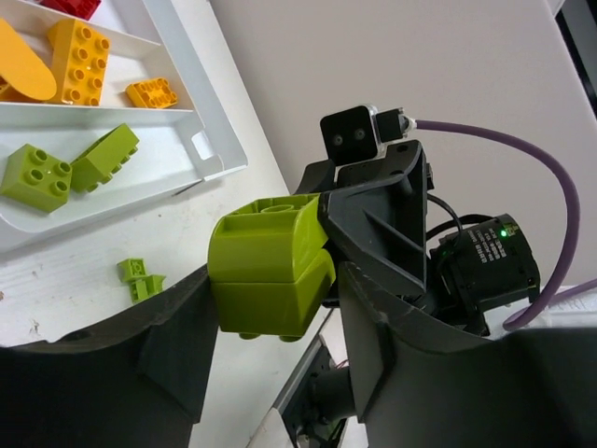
<question>If you read the image row by row starting at the top edge, which of the green brick at (35, 181) or the yellow brick at (79, 60) comes up first?</question>
<answer>the yellow brick</answer>
<question>If this photo were flipped top-to-bottom, on which side of centre would the green brick at (35, 181) be: left or right?</question>
<answer>left</answer>
<question>Starting at the middle of the photo, does the path to the yellow brick at (79, 60) head away from or towards the left border?</question>
<answer>towards</answer>
